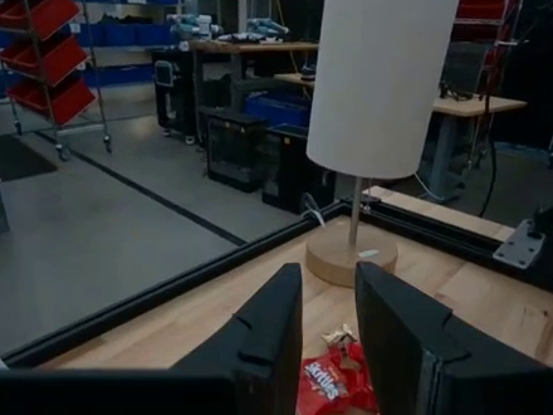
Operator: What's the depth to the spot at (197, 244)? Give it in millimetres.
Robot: about 2378 millimetres
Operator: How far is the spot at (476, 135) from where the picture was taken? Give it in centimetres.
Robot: about 309.7 centimetres
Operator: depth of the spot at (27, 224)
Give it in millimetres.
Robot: about 2544 millimetres
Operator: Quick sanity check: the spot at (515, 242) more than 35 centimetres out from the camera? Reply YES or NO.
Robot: YES
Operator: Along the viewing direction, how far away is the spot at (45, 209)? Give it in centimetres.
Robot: about 275.5 centimetres
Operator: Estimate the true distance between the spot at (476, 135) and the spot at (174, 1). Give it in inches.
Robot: about 153.1 inches
